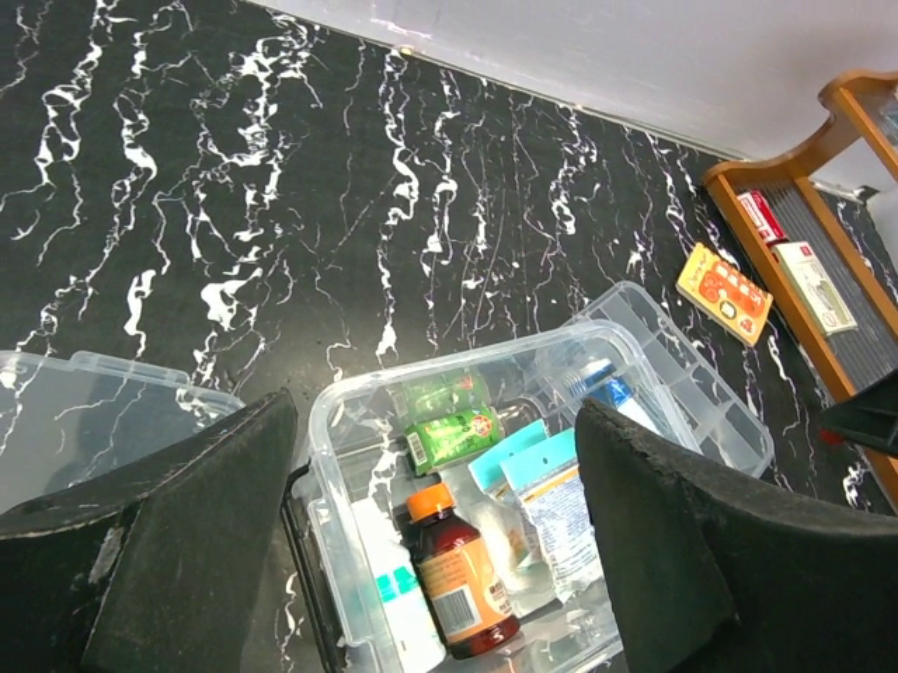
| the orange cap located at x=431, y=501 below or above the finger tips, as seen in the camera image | below |
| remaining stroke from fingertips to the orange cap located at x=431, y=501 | 65 millimetres |
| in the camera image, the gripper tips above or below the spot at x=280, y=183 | below |
